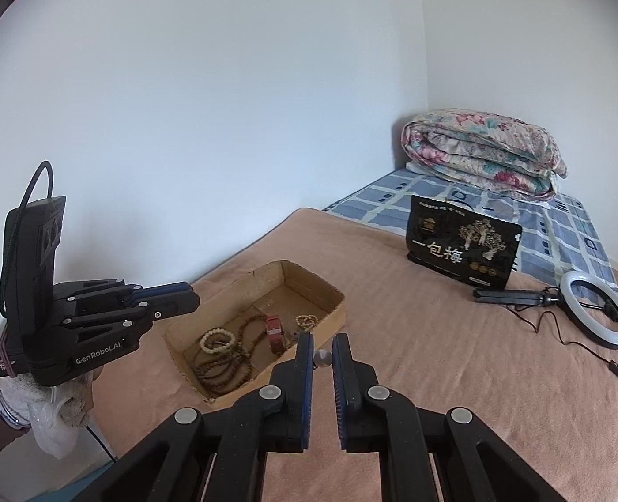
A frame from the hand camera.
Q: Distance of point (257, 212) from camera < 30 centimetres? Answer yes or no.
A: no
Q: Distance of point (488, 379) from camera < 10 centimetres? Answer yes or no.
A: no
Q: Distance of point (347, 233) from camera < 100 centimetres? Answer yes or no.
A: yes
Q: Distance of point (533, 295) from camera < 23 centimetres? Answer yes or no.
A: no
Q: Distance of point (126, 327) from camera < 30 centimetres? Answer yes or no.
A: yes
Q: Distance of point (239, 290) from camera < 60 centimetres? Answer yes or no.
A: yes
